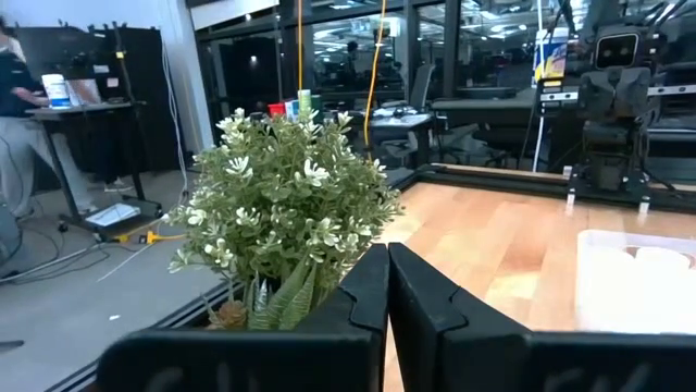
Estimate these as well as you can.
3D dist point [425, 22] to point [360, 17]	68 cm.
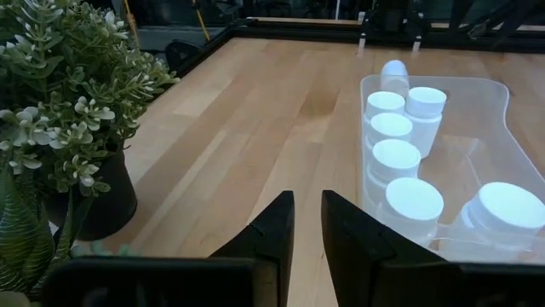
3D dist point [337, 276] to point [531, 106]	47 cm.
